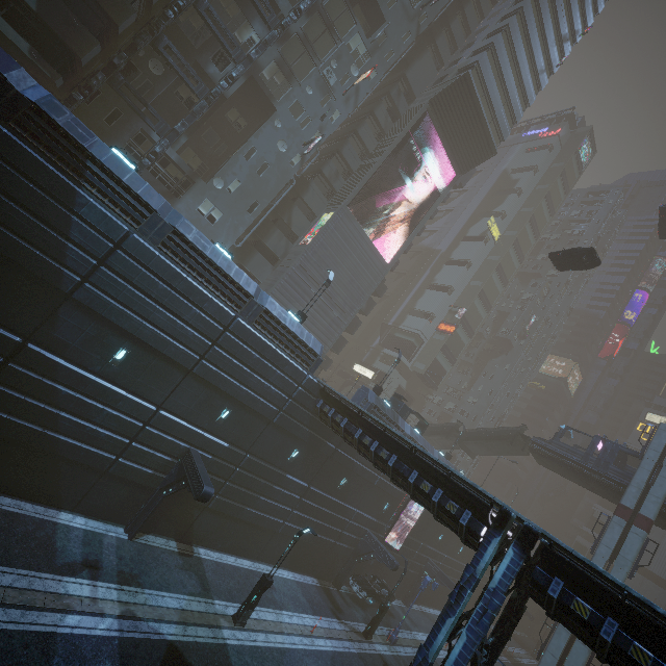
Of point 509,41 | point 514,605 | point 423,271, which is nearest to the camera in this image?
point 514,605

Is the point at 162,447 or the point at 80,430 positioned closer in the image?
the point at 80,430

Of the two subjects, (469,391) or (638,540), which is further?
(469,391)

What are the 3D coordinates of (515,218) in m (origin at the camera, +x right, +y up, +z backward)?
(34.02, 21.42, -62.03)

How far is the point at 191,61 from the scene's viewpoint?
79.7 feet

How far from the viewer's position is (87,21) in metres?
19.0

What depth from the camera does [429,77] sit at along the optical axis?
37.9 m

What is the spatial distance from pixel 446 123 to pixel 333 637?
1817 inches

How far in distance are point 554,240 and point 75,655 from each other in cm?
9039

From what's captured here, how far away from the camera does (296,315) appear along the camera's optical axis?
71.9ft

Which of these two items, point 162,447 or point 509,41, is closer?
point 162,447

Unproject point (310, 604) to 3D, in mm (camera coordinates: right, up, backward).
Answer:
(-1503, -18215, -22375)

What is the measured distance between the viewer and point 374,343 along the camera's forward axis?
198 ft

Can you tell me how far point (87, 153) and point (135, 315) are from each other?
21.9ft

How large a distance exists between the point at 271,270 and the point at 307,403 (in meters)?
16.3

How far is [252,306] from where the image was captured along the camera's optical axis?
1839 centimetres

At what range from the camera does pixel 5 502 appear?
13.8 metres

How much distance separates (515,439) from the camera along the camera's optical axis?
1422 inches

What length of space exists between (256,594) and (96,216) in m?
19.3

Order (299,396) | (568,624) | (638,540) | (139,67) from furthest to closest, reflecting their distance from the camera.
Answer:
(638,540)
(139,67)
(299,396)
(568,624)

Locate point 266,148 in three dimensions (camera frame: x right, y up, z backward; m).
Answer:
(-5.67, 15.85, -28.58)

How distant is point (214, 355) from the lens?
17.4 m

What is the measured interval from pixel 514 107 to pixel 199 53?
33880 mm
